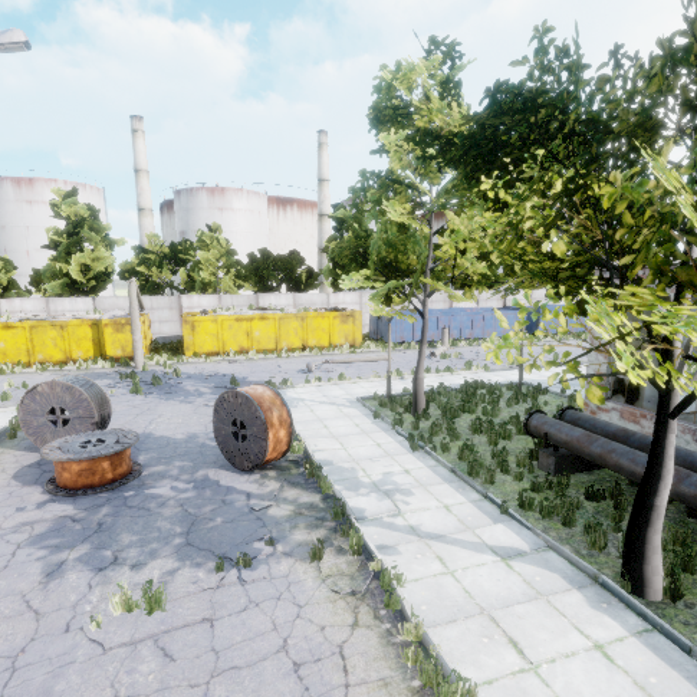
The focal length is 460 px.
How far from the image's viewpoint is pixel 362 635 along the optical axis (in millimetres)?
6009

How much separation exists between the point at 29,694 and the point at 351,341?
27.6 m

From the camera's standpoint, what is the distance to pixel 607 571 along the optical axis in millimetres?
7228

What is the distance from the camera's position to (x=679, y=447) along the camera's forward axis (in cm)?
909

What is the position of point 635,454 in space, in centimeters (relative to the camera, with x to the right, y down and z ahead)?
(565, 210, 880)

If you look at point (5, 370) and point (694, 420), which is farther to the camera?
point (5, 370)

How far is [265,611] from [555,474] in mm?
7540

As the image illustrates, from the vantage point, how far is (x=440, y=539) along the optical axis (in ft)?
27.1

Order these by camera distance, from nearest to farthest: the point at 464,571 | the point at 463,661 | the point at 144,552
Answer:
the point at 463,661
the point at 464,571
the point at 144,552

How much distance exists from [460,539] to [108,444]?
330 inches

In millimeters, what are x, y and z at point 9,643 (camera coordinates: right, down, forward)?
(-4488, 3916, 6057)

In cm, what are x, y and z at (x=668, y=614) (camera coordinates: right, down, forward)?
(454, 377, 624)

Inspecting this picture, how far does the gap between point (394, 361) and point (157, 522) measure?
19.3 m

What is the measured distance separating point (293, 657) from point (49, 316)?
1154 inches

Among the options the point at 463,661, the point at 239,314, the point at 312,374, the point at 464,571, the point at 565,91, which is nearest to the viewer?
the point at 565,91

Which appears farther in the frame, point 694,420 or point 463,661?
point 694,420

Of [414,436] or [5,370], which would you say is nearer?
[414,436]

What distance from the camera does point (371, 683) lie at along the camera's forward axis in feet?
17.3

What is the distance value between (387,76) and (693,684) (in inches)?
588

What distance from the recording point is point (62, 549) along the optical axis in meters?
8.22

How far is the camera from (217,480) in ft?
36.1

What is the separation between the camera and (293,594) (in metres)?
6.88

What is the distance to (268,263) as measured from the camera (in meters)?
41.4
